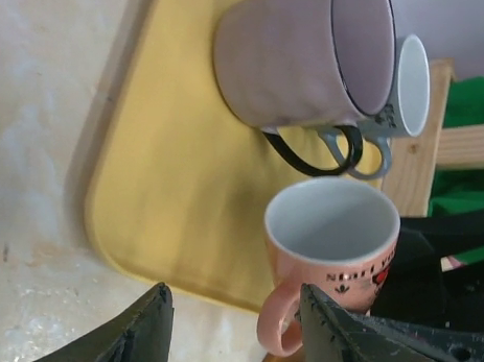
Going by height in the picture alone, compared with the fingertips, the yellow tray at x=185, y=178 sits higher.
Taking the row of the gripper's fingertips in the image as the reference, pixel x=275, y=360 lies below it.
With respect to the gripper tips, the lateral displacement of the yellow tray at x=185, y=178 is 31 mm left.
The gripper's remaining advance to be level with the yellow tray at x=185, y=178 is 105 mm.
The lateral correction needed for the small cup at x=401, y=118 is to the right.
